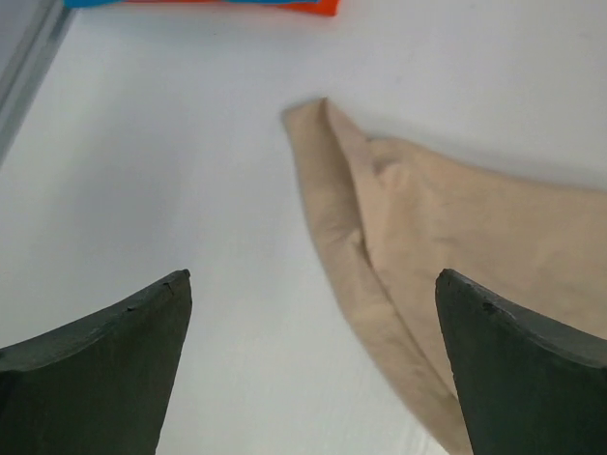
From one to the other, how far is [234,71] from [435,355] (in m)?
0.292

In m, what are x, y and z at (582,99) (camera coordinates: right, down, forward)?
(0.249, -0.115, 0.360)

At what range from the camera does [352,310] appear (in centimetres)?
32.7

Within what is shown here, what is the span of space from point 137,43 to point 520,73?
34.5 cm

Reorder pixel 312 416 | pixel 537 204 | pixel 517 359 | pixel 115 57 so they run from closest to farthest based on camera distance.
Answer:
pixel 517 359
pixel 312 416
pixel 537 204
pixel 115 57

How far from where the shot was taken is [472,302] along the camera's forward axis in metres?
0.113

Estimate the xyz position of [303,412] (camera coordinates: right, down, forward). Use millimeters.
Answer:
(0, 140, 314)

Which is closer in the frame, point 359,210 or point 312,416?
point 312,416

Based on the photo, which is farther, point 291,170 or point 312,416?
point 291,170

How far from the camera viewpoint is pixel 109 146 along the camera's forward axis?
35.8cm

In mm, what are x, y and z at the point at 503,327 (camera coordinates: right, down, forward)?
(46, 23, 94)

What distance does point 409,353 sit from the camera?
0.320 metres

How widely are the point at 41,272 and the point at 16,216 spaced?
5.3 cm

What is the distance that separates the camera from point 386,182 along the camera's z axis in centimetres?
34.8

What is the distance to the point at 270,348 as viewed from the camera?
1.061ft

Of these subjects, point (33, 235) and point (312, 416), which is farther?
point (33, 235)

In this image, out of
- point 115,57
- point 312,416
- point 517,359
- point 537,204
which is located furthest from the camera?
point 115,57

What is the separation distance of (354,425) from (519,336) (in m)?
0.258

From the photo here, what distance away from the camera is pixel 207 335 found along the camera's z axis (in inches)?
12.83

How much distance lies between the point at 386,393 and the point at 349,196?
158 mm

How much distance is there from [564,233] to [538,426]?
31.0 cm

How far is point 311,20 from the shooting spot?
378 millimetres

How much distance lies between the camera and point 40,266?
33.9cm
